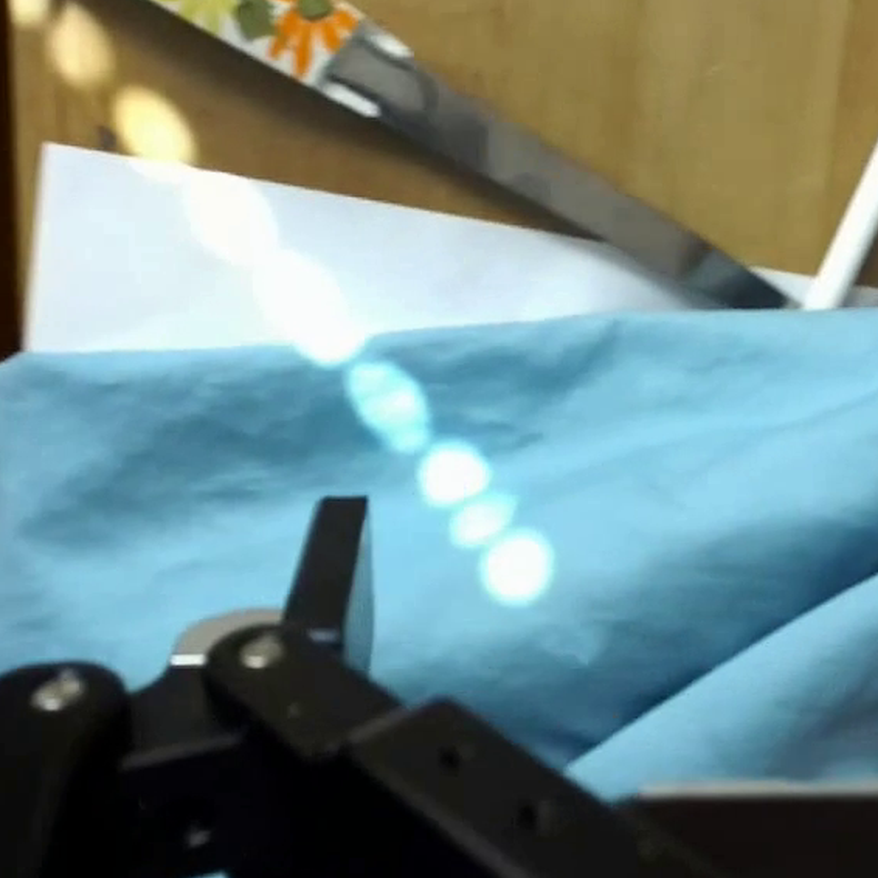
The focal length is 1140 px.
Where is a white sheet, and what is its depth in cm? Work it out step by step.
Pixel: (402, 275)
Opposite edges: (31, 246), (692, 306)
Size in pixels = sqrt((692 - 31)**2 + (306 - 246)**2) = 664 px
True size ~ 15.6 cm
Depth = focal length * true size / size in pixels = 1140 * 15.6 / 664 = 26.8 cm
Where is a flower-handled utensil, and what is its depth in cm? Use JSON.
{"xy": [385, 73], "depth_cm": 25.2}
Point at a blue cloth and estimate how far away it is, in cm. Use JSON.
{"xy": [790, 432], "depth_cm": 22.7}
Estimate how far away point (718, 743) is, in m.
0.211
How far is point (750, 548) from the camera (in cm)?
21.7
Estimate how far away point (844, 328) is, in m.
0.243
